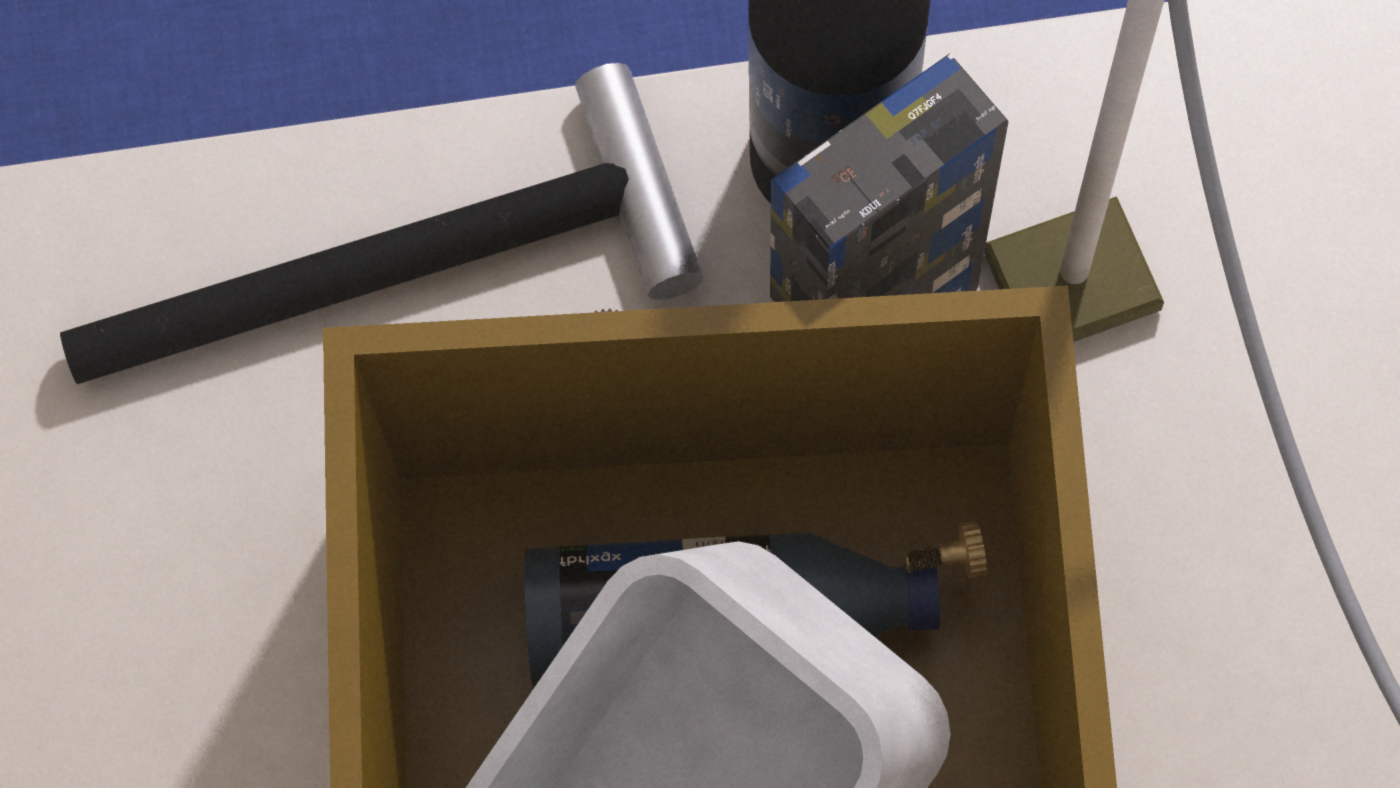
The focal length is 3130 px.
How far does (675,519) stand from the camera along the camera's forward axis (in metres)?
1.40

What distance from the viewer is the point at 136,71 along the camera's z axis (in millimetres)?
2459

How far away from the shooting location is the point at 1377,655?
3.826 feet

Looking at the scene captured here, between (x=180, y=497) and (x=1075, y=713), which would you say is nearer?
(x=1075, y=713)

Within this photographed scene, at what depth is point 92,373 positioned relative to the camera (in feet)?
4.65

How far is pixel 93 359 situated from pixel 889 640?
380 millimetres

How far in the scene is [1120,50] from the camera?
1196mm

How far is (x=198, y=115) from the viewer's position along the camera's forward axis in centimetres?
244.6

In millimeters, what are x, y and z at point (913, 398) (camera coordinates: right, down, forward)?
(92, 2, 1345)

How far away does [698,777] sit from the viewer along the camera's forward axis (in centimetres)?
125.8

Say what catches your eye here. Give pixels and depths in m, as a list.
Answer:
- box [892,196]: 1.248 m

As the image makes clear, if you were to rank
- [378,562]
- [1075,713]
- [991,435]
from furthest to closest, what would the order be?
[991,435] → [378,562] → [1075,713]

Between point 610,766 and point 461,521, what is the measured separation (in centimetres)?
17.7

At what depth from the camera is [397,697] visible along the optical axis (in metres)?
1.35

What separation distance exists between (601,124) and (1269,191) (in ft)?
1.02

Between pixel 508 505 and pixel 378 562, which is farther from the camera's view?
pixel 508 505

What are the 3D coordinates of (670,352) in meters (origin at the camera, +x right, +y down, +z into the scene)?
(-0.012, -0.017, 1.273)

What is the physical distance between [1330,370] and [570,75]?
1.12 meters
